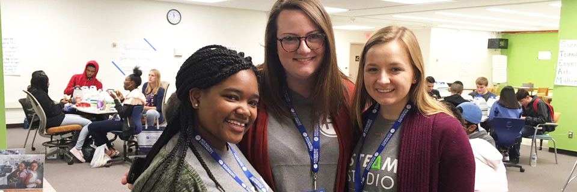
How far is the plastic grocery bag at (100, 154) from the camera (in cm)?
560.5
